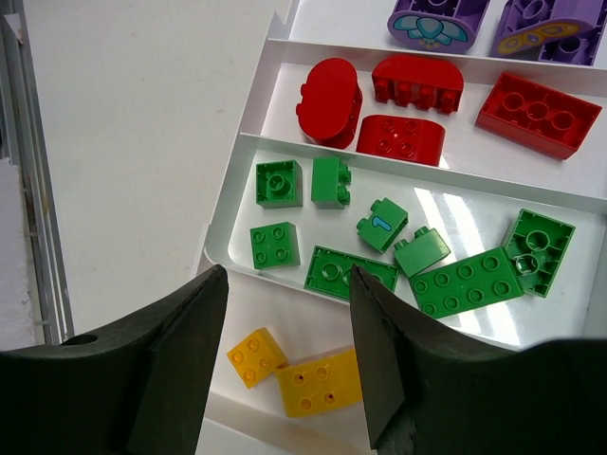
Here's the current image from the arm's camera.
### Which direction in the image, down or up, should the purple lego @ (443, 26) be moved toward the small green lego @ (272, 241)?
down

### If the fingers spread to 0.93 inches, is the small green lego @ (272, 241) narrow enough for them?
No

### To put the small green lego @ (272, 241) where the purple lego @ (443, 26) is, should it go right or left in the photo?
right

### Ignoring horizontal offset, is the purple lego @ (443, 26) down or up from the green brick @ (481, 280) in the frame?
up

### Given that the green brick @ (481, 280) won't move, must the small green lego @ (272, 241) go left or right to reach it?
right

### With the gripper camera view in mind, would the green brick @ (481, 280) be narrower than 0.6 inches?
No

